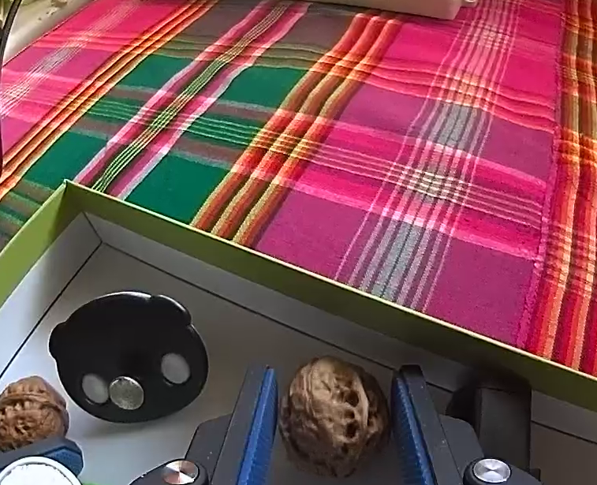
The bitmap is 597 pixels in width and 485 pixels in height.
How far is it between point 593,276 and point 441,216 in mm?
62

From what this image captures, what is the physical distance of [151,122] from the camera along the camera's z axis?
0.24 meters

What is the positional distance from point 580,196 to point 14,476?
0.723 ft

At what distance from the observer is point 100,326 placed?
127 millimetres

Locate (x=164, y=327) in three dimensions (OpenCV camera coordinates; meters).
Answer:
(-0.037, 0.023, 0.130)

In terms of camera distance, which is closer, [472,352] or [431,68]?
[472,352]

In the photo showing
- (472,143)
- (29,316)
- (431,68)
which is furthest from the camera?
(431,68)

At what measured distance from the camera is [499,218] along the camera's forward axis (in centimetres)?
17.4

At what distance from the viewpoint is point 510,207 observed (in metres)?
0.18

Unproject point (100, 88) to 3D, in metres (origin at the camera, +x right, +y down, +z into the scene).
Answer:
(-0.120, -0.093, 0.267)

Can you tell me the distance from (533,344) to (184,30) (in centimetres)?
28.3

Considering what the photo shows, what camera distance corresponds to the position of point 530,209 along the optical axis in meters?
0.17

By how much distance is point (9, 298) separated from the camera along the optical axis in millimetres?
151

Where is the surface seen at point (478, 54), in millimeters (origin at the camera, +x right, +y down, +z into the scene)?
(100, -107, 246)

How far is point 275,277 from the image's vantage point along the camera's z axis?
0.13m

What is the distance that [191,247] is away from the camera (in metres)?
0.15

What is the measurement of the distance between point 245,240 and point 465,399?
100mm

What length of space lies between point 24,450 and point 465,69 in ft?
0.83

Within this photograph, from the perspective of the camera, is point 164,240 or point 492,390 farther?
point 164,240

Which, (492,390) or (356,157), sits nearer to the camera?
(492,390)

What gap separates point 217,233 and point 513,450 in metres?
0.13

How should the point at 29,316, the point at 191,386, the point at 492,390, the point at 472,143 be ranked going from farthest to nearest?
the point at 472,143 → the point at 29,316 → the point at 191,386 → the point at 492,390

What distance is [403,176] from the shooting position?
19.1 centimetres
